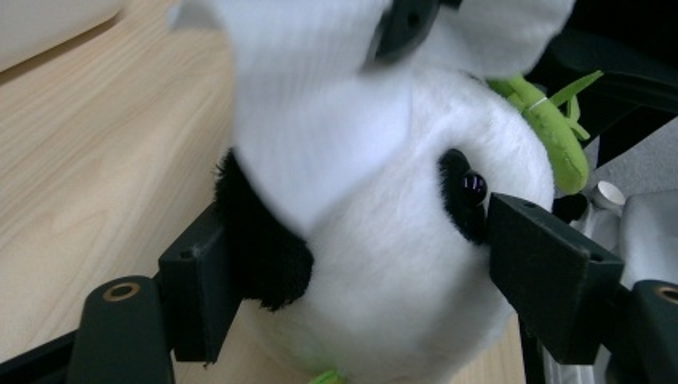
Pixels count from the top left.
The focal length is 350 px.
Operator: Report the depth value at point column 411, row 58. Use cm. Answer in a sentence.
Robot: In this image, the depth of point column 411, row 58 is roughly 9.0 cm.
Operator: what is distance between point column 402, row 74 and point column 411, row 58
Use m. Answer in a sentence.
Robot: A string stretched from point column 402, row 74 to point column 411, row 58 would measure 0.006 m.
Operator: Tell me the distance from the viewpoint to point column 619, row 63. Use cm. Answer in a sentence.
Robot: The z-distance from the camera to point column 619, row 63 is 37.5 cm.
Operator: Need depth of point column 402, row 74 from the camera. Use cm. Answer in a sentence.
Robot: In this image, the depth of point column 402, row 74 is roughly 8.8 cm.
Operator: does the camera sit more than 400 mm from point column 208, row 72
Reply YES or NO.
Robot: NO
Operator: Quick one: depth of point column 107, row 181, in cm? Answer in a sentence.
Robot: The camera is separated from point column 107, row 181 by 18.7 cm.
